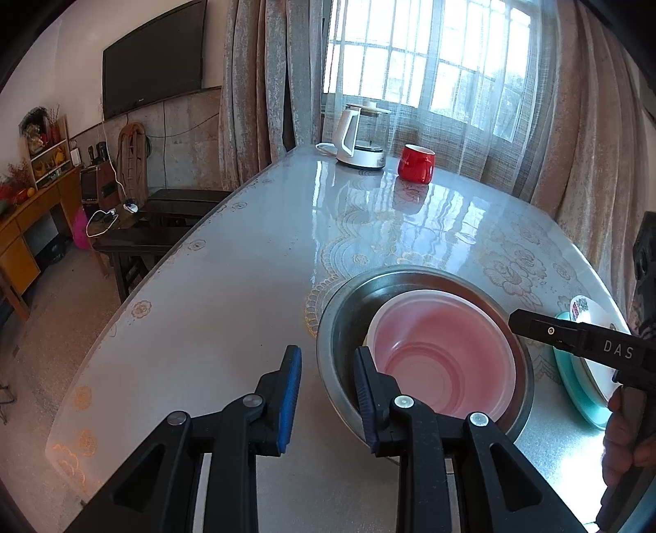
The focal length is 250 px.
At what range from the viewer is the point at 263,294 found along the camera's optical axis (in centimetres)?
25.6

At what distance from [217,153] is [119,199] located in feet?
2.902

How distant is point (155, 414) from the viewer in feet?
0.489

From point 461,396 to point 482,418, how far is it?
0.131 metres

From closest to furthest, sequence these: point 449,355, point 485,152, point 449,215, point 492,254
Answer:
1. point 449,355
2. point 492,254
3. point 449,215
4. point 485,152

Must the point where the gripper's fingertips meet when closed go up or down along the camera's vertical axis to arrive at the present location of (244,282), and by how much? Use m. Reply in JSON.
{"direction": "up", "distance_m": 0.040}

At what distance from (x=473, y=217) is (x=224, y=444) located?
575 mm

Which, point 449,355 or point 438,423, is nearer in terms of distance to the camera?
point 438,423

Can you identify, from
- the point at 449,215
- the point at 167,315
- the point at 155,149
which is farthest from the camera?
the point at 155,149

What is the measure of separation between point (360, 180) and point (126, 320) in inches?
20.33

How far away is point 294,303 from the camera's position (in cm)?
25.1

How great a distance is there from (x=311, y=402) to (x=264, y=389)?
105 mm

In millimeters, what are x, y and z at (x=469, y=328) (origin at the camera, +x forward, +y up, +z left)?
(181, -34, -117)

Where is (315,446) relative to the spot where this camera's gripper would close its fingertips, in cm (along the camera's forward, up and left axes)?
(2.2, -7.9, 0.7)

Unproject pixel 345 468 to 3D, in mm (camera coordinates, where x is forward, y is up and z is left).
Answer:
(143, -126, -13)

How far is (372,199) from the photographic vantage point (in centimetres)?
45.5

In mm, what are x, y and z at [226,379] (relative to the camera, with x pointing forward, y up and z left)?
(184, -75, 81)

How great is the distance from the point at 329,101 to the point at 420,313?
102.0 cm

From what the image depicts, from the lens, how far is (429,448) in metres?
0.056

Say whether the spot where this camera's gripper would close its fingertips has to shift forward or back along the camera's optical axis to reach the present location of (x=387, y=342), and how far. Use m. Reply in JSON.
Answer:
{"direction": "forward", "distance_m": 0.056}

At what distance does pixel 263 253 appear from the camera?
305 millimetres

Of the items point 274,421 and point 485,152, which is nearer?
point 274,421

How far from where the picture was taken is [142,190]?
1234 millimetres

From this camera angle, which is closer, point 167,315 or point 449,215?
point 167,315

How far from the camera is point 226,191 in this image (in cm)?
120.7

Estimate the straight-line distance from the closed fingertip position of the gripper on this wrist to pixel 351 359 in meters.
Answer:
0.041

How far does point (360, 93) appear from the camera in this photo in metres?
0.926
